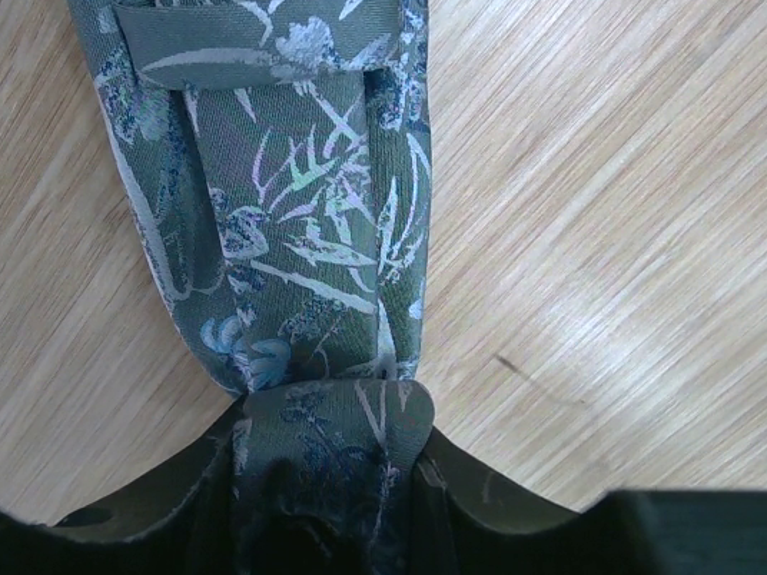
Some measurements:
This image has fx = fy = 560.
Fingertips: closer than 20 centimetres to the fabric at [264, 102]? Yes.
